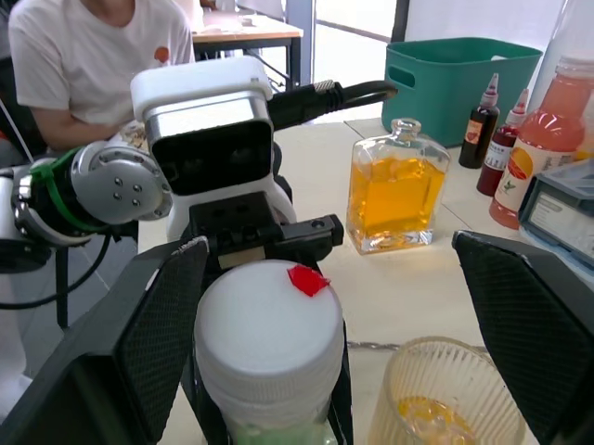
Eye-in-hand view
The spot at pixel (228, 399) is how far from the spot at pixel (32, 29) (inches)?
About 41.0 inches.
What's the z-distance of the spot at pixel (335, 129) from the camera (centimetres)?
About 69.3 centimetres.
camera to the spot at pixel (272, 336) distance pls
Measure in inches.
About 3.5 inches.
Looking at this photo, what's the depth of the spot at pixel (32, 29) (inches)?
About 31.8 inches.
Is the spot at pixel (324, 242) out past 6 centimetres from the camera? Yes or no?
Yes.
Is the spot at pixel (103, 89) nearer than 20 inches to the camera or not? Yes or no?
No.
